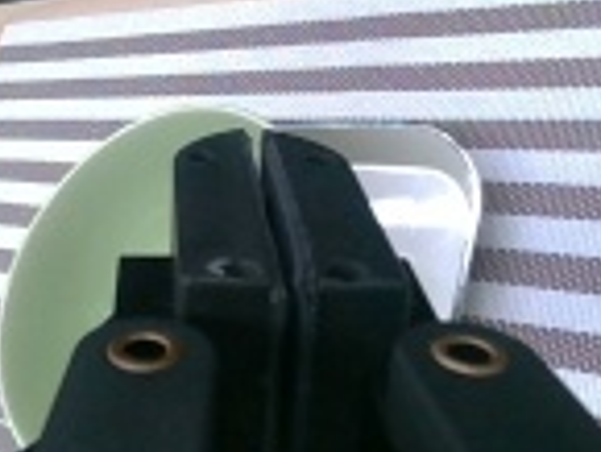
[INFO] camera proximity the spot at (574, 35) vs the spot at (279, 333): spot at (279, 333)
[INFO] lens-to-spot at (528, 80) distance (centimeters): 31.2
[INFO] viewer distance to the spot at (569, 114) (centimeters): 30.0
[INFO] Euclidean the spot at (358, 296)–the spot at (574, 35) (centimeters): 25.7
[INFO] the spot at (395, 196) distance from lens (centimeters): 31.6
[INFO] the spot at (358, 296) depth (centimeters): 7.8
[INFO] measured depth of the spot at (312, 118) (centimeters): 34.9
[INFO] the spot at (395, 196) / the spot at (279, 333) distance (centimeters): 23.9
